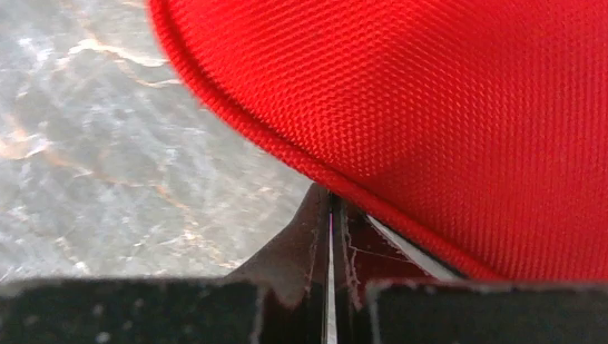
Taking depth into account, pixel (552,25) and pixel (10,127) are 21.4 cm apart.
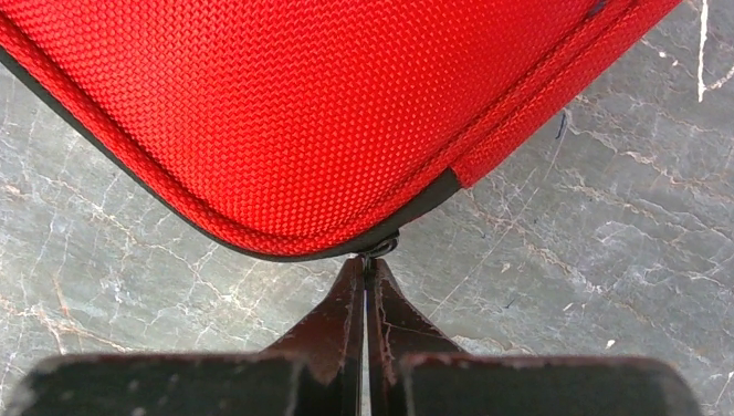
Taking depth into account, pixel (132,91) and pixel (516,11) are 8.2 cm apart.
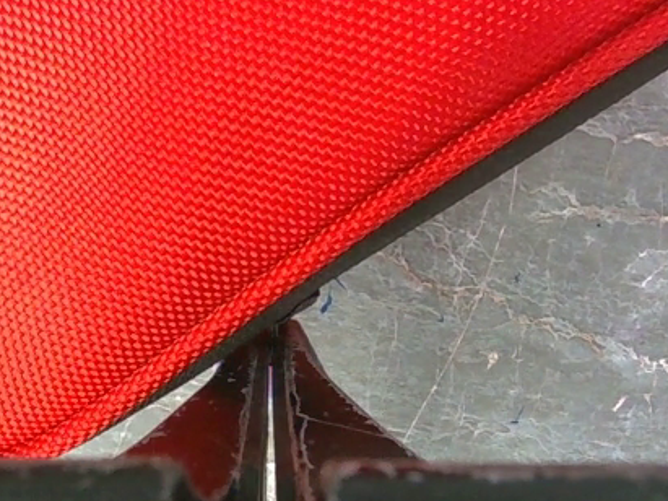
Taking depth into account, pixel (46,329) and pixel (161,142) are 3.4 cm apart.
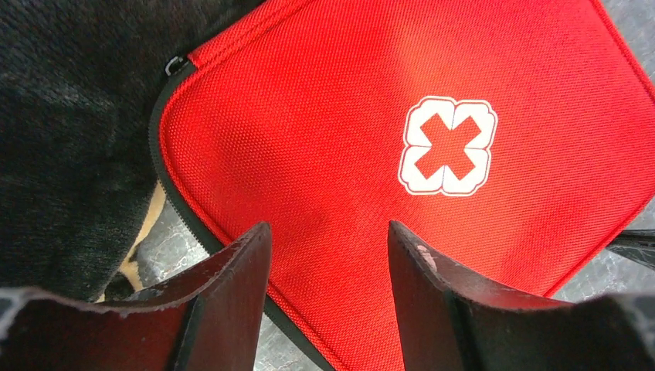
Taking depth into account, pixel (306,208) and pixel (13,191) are 11.3 cm apart.
